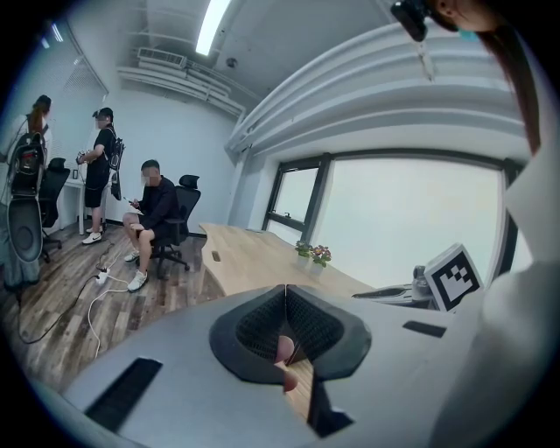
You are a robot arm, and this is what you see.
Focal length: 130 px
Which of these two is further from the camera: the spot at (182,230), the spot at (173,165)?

Between the spot at (182,230) and the spot at (173,165), the greater distance from the camera belongs to the spot at (173,165).

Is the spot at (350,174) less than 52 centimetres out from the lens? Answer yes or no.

No

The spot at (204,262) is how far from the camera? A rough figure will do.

The spot at (204,262) lies at roughly 48 centimetres from the camera.

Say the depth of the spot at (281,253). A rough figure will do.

The distance from the camera to the spot at (281,253) is 86 centimetres.

